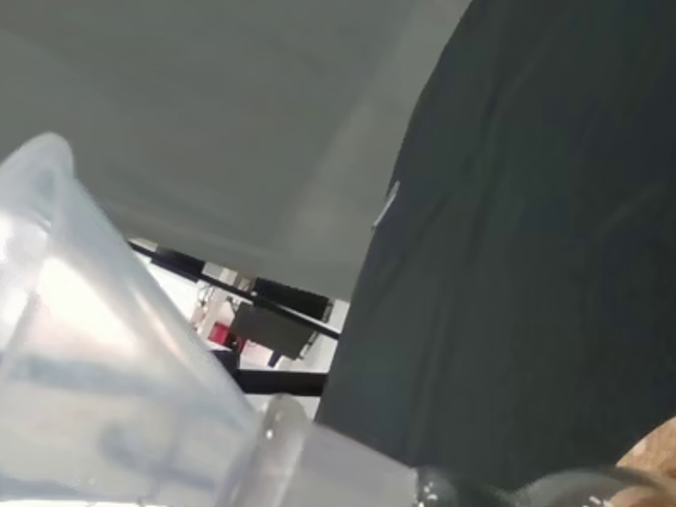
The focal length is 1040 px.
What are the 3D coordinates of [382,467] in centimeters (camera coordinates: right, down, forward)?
(0.6, 2.9, 13.7)

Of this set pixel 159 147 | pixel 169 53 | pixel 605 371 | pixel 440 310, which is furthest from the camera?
pixel 159 147

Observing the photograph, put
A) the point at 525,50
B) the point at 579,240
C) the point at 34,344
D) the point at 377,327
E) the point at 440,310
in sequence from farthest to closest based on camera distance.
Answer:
1. the point at 377,327
2. the point at 525,50
3. the point at 440,310
4. the point at 579,240
5. the point at 34,344

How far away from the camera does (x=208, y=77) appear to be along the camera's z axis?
161.5 cm

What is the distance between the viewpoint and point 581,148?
1.250 ft

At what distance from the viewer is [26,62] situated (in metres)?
1.635

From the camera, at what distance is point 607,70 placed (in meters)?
0.394

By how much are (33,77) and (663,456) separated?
1.630 meters

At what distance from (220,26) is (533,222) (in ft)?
3.871

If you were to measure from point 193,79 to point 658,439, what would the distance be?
4.965 feet

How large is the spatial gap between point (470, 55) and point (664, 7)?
0.379m

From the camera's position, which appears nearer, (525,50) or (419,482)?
(419,482)

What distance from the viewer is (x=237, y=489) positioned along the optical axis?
126mm

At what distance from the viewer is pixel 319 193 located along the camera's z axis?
189.2cm

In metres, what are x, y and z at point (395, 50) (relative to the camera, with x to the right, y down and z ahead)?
(0.084, -0.296, 1.536)

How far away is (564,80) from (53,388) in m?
0.369

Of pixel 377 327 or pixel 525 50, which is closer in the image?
pixel 525 50

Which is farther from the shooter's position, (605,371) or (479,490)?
(605,371)

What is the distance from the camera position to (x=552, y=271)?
0.350m

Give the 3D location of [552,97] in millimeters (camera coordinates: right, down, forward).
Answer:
(93, -68, 457)

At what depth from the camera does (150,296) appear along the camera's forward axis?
131 mm

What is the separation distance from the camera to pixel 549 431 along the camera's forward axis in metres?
0.289

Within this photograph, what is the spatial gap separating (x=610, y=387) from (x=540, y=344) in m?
0.066
